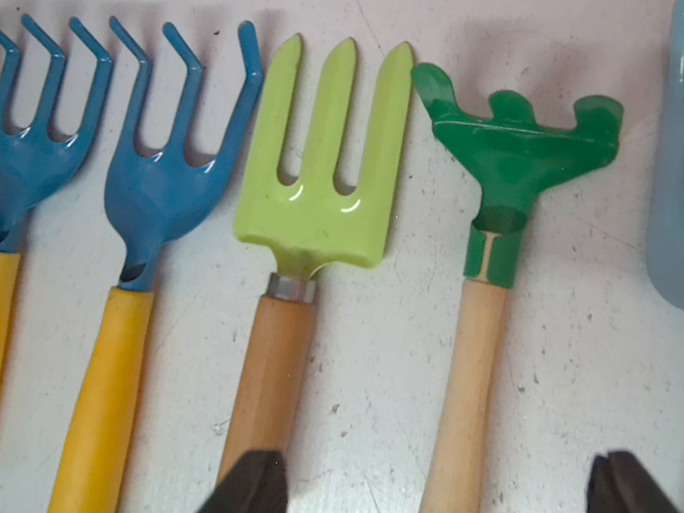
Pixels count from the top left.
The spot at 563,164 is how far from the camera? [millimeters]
Close to 194 mm.
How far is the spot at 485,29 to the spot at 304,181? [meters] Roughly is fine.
0.10 m or so.
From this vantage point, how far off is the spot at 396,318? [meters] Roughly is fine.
The camera is 0.23 m from the spot at 396,318.
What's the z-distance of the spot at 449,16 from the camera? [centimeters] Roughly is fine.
It's 22 cm away.
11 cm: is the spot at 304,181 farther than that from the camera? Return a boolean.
true
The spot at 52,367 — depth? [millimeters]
307 mm, roughly.
